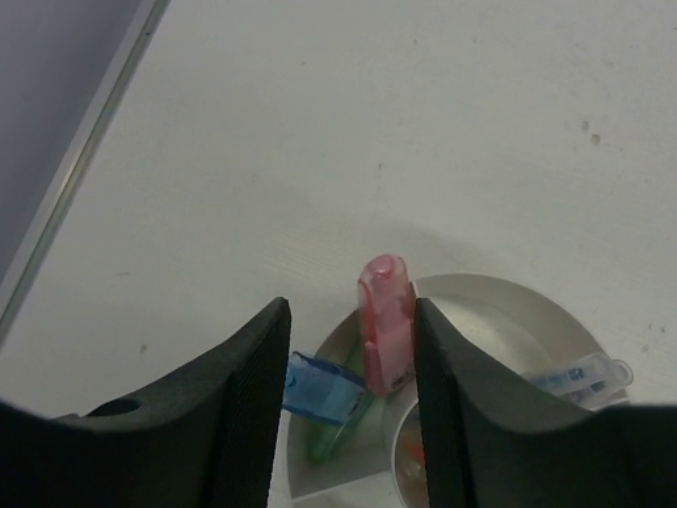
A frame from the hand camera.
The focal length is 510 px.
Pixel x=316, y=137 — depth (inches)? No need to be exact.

Somewhere near 13 in.

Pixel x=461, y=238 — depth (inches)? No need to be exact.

Somewhere near 12 in.

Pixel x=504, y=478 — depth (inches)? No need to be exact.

Somewhere near 2 in.

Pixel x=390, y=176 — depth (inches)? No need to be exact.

Somewhere near 13 in.

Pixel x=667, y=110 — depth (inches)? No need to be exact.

Somewhere near 13 in.

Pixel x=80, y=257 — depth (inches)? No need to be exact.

Somewhere near 13 in.

